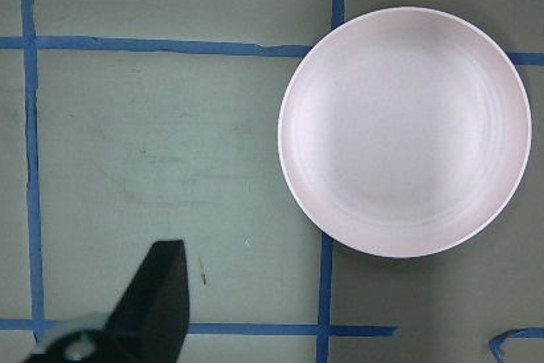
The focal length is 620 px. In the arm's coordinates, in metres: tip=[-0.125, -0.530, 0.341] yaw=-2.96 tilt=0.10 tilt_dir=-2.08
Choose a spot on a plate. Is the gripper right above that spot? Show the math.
Plate: at (405, 114)
Going straight down, the gripper lands at: (325, 99)
Gap right in the picture: about 0.064 m
Gap up in the picture: about -0.015 m
Picture right, in the arm's axes = (cos(yaw), sin(yaw)) = (cos(-2.96), sin(-2.96)) = (-0.984, -0.181)
Picture up, in the arm's axes = (-sin(yaw), cos(yaw)) = (0.181, -0.984)
Move = gap right * picture right + gap up * picture up = 0.064 * (-0.984, -0.181) + (-0.015) * (0.181, -0.984) = (-0.066, 0.003) m
Target = tip + move = (-0.125, -0.530) + (-0.066, 0.003) = (-0.191, -0.527) m
Length of the move = sqrt((-0.066)^2 + 0.003^2) = 0.066 m
Lined up (within 0.02 m)? 0.066 >= 0.02, so no
